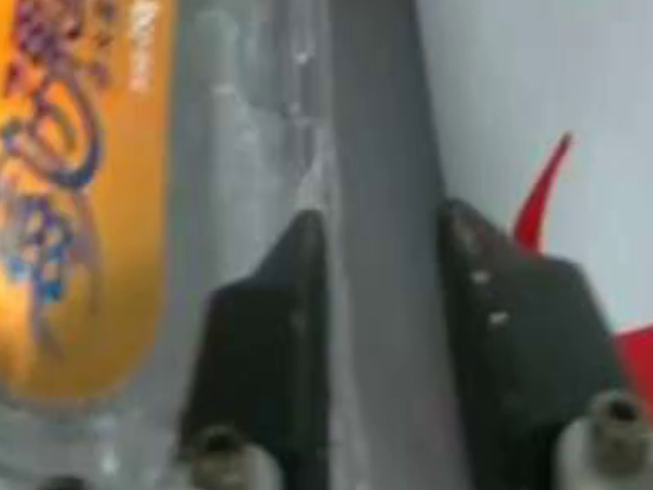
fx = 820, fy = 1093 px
How far from the camera would you say the spot at <292, 29> is (centimeters)? Answer: The estimated depth of the spot at <292, 29> from the camera is 25.4 cm.
What's the 3D distance the spot at <499, 125> to the spot at <428, 465> (centimeters)? Answer: The spot at <428, 465> lies at a distance from the spot at <499, 125> of about 10.2 cm.
What's the spatial distance between the spot at <264, 311> and the spot at <292, 29> (centimeters)? Answer: Straight-line distance, the spot at <264, 311> to the spot at <292, 29>: 15.3 cm.
How far do you reckon the spot at <527, 328> is from the spot at <358, 480> (centimeters)? Answer: The straight-line distance between the spot at <527, 328> and the spot at <358, 480> is 12.0 cm.
between the spot at <499, 125> and the spot at <264, 311> which is further from camera Answer: Checking the spot at <499, 125> against the spot at <264, 311>, the farther from the camera turns out to be the spot at <499, 125>.
For this image, is the spot at <428, 465> less than 50 cm away from the camera? Answer: yes
Along the viewing direction, how far away is the spot at <546, 329> (centimeters)? Answer: The spot at <546, 329> is at a depth of 10.5 cm.
Please determine whether the spot at <527, 328> is closer to the camera than the spot at <358, 480>. Answer: yes
